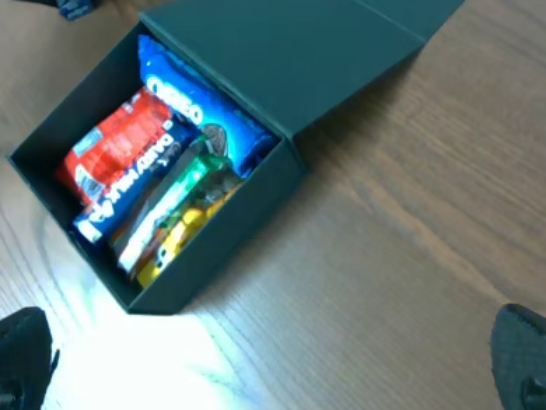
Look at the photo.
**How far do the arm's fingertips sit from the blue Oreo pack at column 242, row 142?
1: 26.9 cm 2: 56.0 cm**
1

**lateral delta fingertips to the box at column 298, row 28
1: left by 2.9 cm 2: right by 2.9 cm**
2

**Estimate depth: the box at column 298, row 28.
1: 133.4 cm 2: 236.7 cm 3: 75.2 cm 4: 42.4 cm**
4

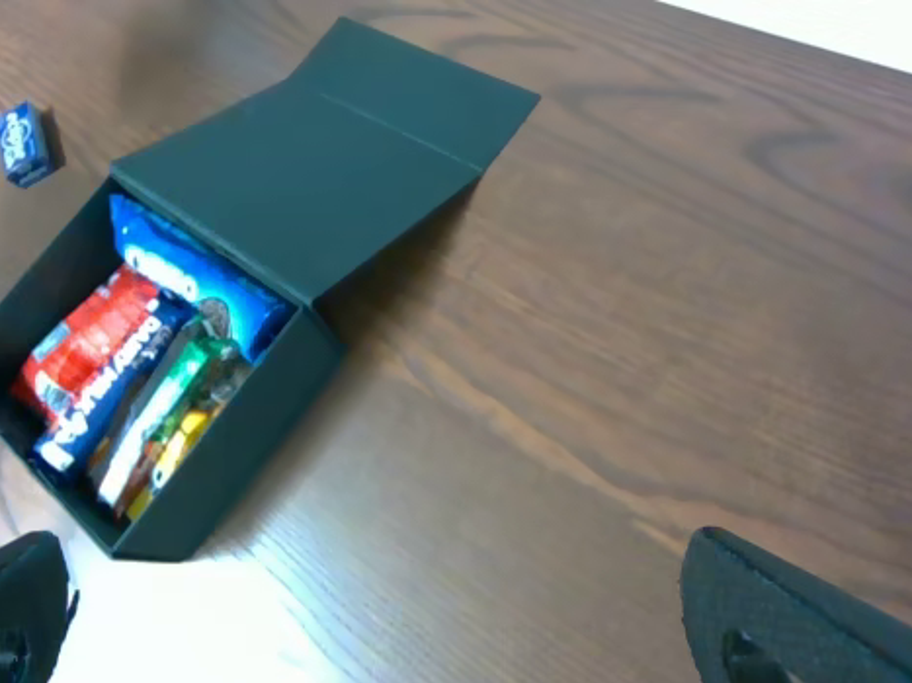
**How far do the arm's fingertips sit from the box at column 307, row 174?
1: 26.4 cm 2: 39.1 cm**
2

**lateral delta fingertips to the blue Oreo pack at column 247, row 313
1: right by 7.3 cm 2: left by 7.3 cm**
2

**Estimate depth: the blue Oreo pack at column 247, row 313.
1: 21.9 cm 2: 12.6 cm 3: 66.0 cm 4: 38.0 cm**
4

